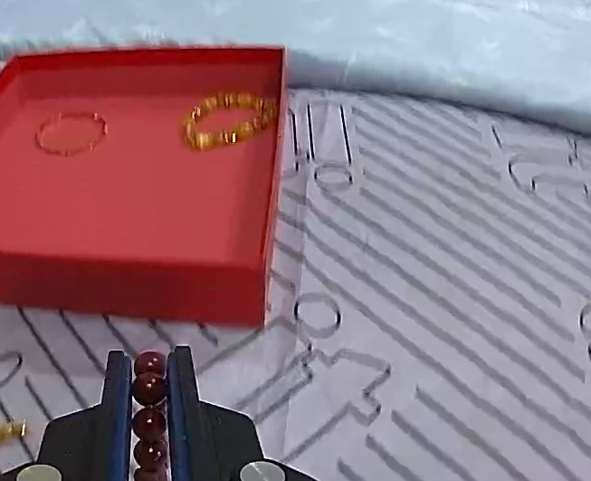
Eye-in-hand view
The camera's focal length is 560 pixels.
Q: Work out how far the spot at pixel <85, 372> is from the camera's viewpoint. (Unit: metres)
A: approximately 0.269 metres
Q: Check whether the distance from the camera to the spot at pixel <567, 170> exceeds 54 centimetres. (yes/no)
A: no
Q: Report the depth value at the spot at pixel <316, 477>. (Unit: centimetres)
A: approximately 23.9 centimetres
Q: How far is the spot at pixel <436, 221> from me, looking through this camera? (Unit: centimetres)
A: approximately 35.9 centimetres
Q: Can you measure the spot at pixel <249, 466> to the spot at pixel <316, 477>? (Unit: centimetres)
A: approximately 17.2 centimetres
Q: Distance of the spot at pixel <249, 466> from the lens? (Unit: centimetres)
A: approximately 8.3 centimetres
